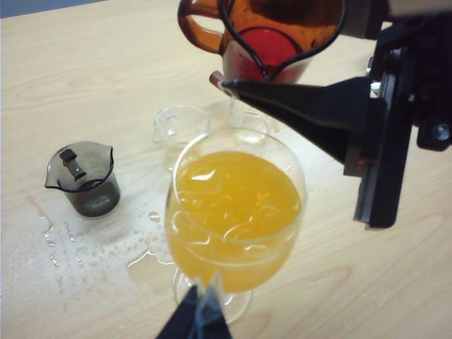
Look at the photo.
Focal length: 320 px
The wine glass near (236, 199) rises 187 mm from the work surface.
